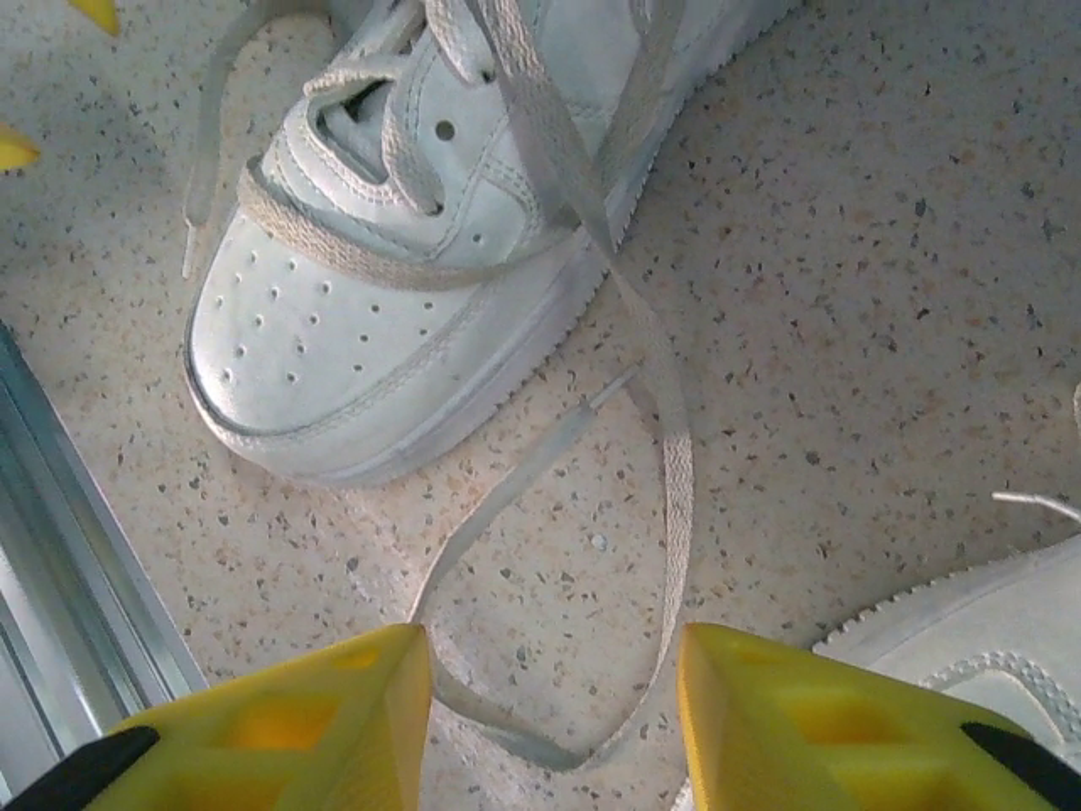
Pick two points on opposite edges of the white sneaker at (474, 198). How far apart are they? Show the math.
Real size ≈ 8.8 cm
Edge pixels: (309, 84), (598, 283)
Apparent size = √((598 - 309)² + (283 - 84)²) = 351 px
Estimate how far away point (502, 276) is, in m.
0.15
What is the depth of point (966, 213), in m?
0.18
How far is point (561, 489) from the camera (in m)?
0.19
